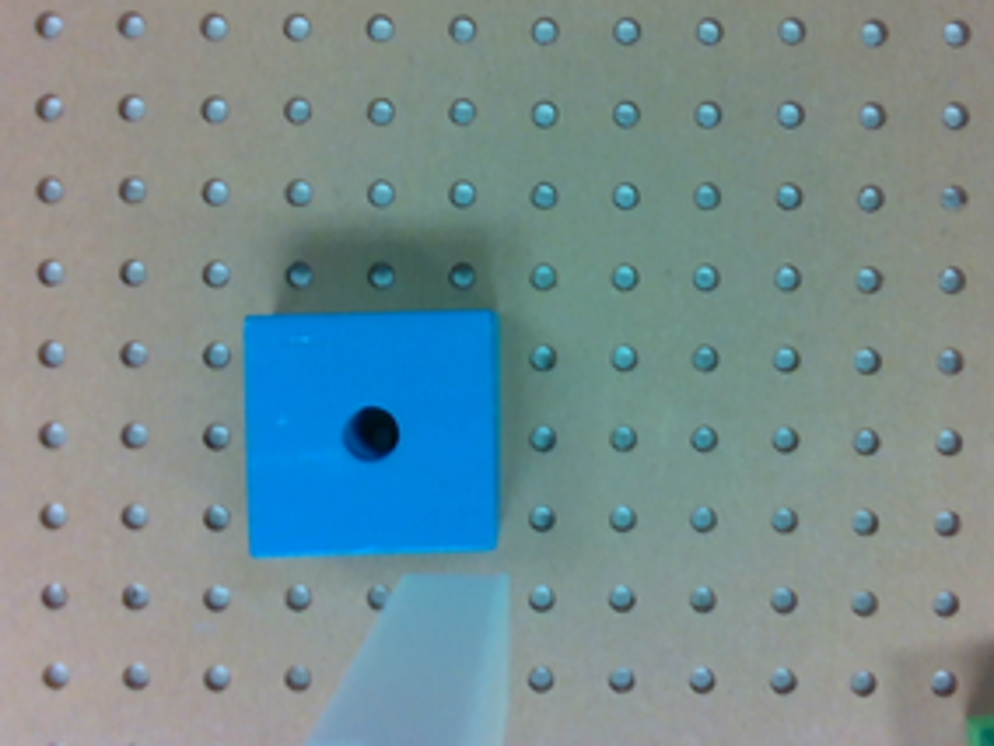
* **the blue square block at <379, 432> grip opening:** 7.1cm
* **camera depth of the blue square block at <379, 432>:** 31.4cm
